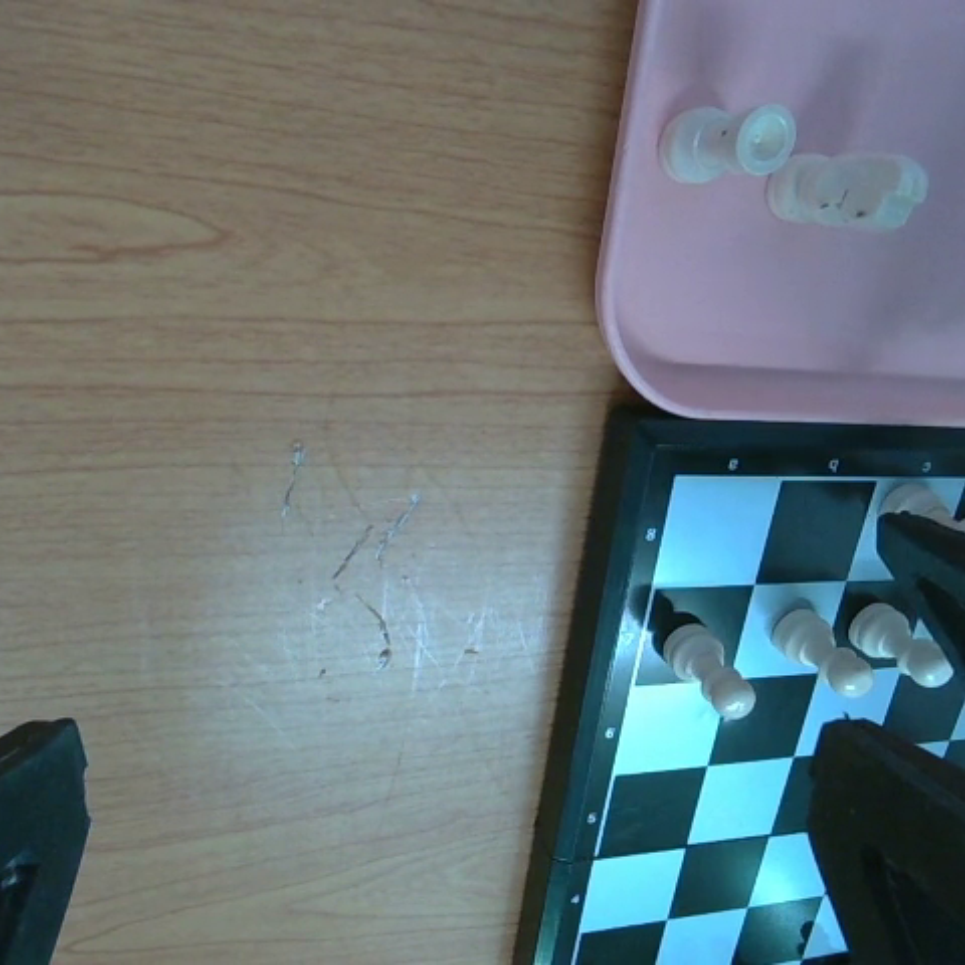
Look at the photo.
Q1. Determine if the end effector, advanced 0.06 metres along its pointing direction, would still be short of the pink tray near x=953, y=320.
A1. yes

Q2. How far are the gripper fingertips from the small cream pawn near x=881, y=628? [m] Number only.
A2. 0.186

Q3. Is the board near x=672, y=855 within a radius of 0.1 metres around the gripper fingertips?
A3. no

Q4. The pink tray: lateral and vertical shift needed to align the TCP? [m]
A4. right 0.144 / up 0.021

